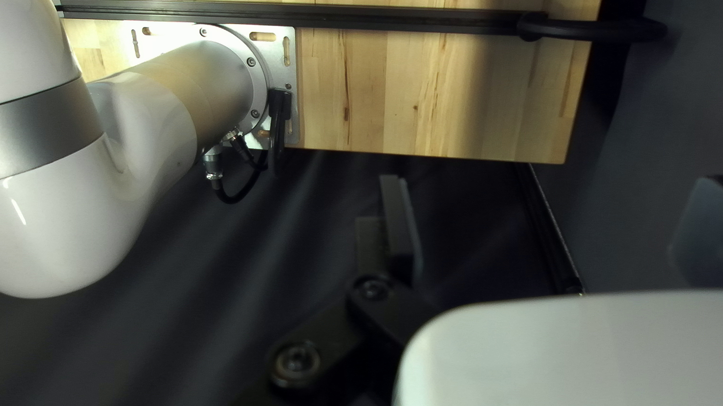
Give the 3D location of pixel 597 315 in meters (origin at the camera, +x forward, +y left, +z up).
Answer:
(0.077, -0.036, -0.018)

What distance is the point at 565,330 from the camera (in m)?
0.075

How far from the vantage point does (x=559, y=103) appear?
1.608 feet

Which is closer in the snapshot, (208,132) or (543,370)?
(543,370)

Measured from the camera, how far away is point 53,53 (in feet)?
0.816

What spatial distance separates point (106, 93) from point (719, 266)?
0.360 metres

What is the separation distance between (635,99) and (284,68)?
0.380 m

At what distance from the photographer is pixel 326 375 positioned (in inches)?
3.61

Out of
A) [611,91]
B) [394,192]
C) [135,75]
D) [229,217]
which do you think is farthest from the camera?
[229,217]

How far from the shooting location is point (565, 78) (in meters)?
0.479

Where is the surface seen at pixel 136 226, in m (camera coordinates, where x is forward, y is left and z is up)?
(0.307, 0.144, -0.015)

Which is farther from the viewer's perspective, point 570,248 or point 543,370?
point 570,248

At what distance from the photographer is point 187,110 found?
14.74 inches

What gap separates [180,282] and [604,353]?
664 mm

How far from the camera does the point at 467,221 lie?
2.682ft

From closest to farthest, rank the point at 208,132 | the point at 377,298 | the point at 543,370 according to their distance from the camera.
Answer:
the point at 543,370
the point at 377,298
the point at 208,132

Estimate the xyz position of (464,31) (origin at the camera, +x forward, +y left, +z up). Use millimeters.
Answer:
(461, -97, 161)

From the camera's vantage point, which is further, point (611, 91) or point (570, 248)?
point (570, 248)

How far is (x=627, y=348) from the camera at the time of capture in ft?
0.234

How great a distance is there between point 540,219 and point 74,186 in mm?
692

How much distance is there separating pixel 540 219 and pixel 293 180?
1.476 feet

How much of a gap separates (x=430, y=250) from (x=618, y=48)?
0.356 metres

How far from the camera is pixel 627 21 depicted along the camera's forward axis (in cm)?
42.0
